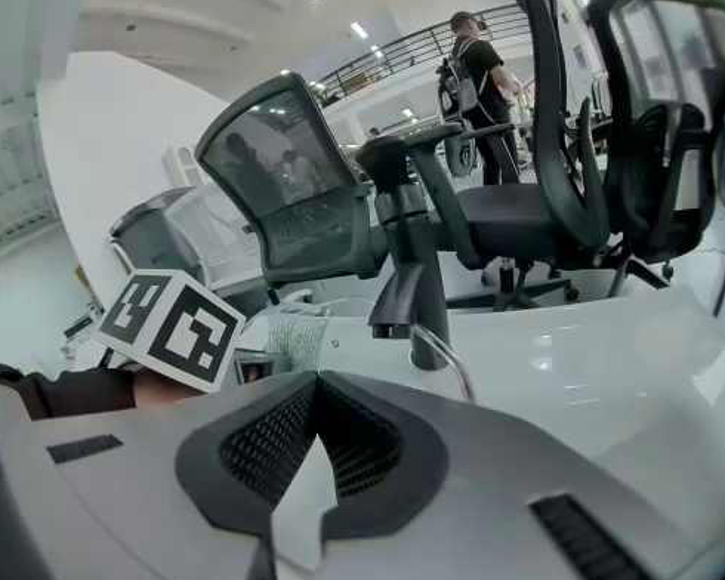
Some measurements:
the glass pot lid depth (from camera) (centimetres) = Not visible
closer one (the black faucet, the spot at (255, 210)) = black faucet
